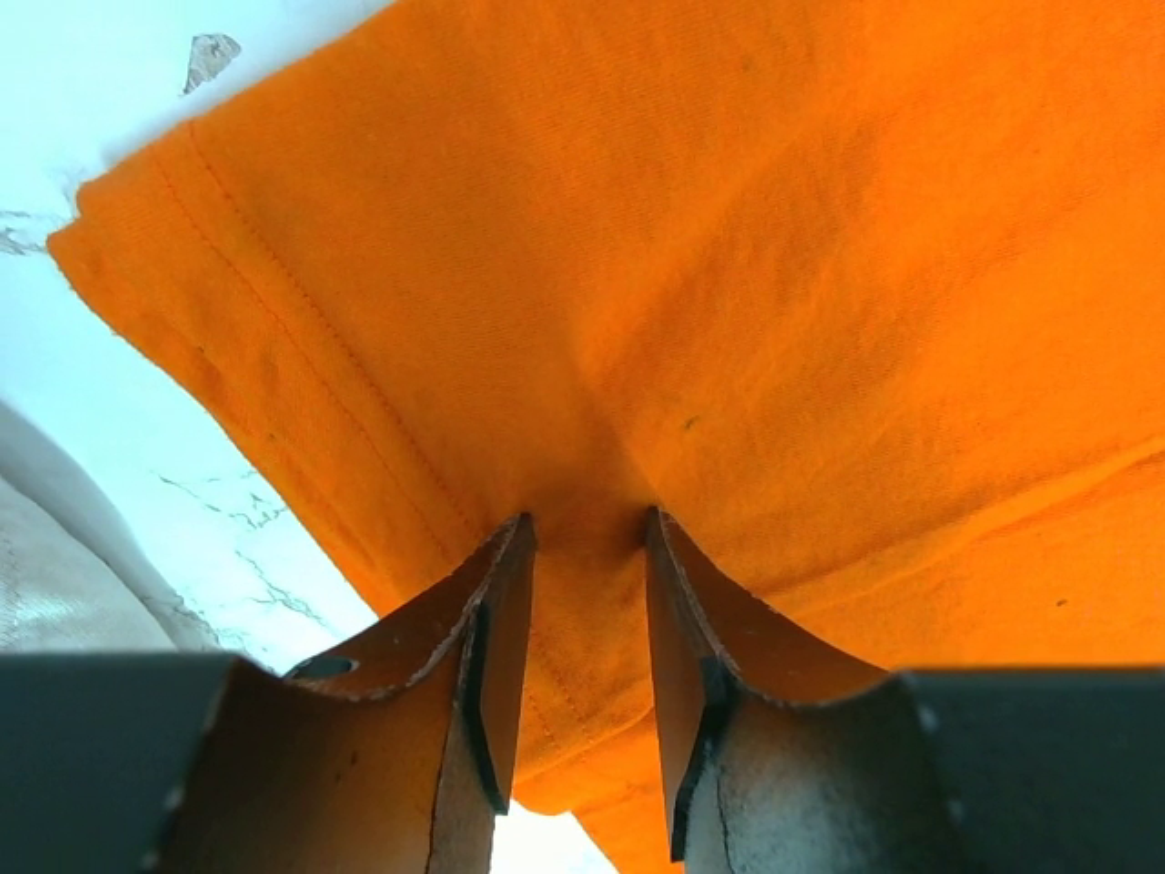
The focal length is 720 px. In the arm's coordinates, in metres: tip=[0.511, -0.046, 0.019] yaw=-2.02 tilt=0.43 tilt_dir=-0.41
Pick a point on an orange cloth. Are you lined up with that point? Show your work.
Orange cloth: at (798, 274)
Where the gripper would land: (585, 528)
Error right in the image: about 0.039 m
Error up in the image: about 0.053 m
Image right, in the arm's axes = (cos(yaw), sin(yaw)) = (cos(-2.02), sin(-2.02)) = (-0.434, -0.901)
Image up, in the arm's axes = (-sin(yaw), cos(yaw)) = (0.901, -0.434)
Move = error right * image right + error up * image up = 0.039 * (-0.434, -0.901) + 0.053 * (0.901, -0.434) = (0.031, -0.058) m
New position = tip + move = (0.511, -0.046) + (0.031, -0.058) = (0.542, -0.104) m
Distance to move = sqrt(0.031^2 + (-0.058)^2) = 0.066 m
Lined up (within 0.02 m)? 0.066 >= 0.02, so no
